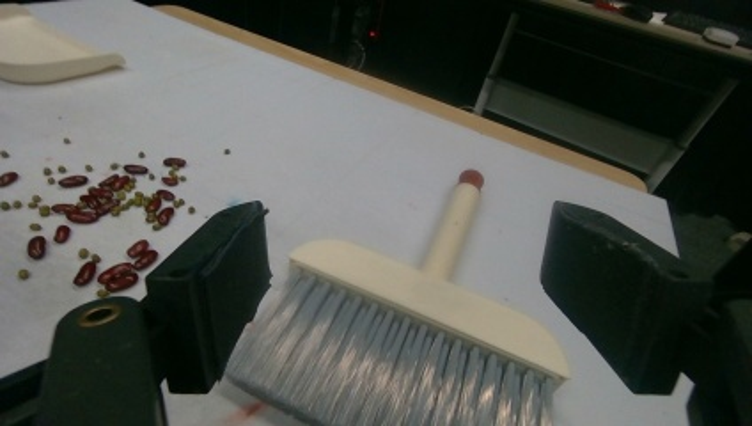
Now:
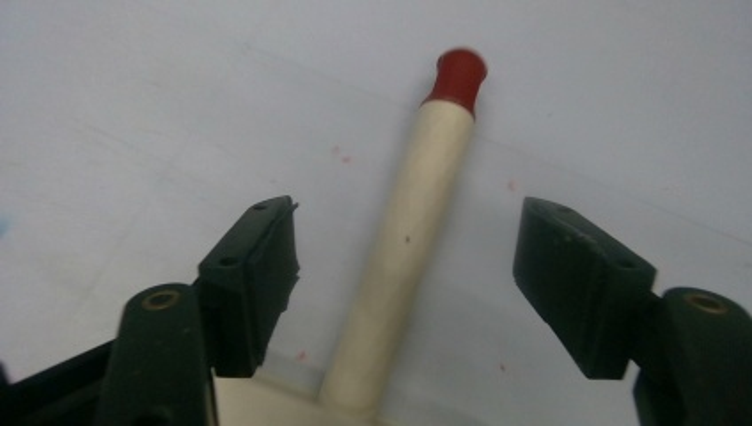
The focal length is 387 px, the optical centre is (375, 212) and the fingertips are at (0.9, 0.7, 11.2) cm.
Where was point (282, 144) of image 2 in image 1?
[379, 194]
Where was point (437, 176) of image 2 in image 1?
[467, 207]
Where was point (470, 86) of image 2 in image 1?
[479, 182]
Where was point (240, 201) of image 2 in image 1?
[359, 213]
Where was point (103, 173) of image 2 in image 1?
[288, 190]
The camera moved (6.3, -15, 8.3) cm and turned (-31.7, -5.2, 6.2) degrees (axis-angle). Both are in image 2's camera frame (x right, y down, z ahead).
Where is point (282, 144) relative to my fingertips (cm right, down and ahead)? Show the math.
In image 1: (379, 194)
Lens distortion: small
Without the rotation = (379, 194) rotated by (31.7, 5.2, -6.2) degrees = (404, -56)
Disparity in y = -56 - 144 = -200 px
Pixels from centre = -56 - 212 = -268 px
Depth = (focal length · move down - pixels from centre · move ahead) / disparity = (387 · (-15) - (-268) · 8.3) / (-200) = (-5805 - (-2224.4)) / (-200) = -3580.6 / (-200) = 17.9 cm
Right of the camera = (x - centre x) · depth / focal length = (282 - 375) · 17.9 / 387 = -4.3 cm
Down from the camera = (y - centre y) · depth / focal length = (144 - 212) · 17.9 / 387 = -3.1 cm
From the fingertips = (right, down, depth) - fingertips = (-4.3, -3.1, 17.9) - (0.9, 0.7, 11.2) = (-5.2, -3.8, 6.7) cm
If I closed now, would that point be between the fingertips? no
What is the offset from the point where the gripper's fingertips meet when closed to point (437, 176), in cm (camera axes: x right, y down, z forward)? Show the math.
In image 1: (467, 207)
Lens distortion: small
Without the rotation = (467, 207) rotated by (31.7, 5.2, -6.2) degrees = (513, -54)
Disparity in y = -54 - 176 = -230 px
Pixels from centre = -54 - 212 = -266 px
Depth = (focal length · move down - pixels from centre · move ahead) / disparity = (387 · (-15) - (-266) · 8.3) / (-230) = (-5805 - (-2207.8)) / (-230) = -3597.2 / (-230) = 15.6 cm
Right of the camera = (x - centre x) · depth / focal length = (437 - 375) · 15.6 / 387 = 2.5 cm
Down from the camera = (y - centre y) · depth / focal length = (176 - 212) · 15.6 / 387 = -1.5 cm
From the fingertips = (right, down, depth) - fingertips = (2.5, -1.5, 15.6) - (0.9, 0.7, 11.2) = (1.6, -2.2, 4.4) cm
If I closed now, would that point be between the fingertips? no
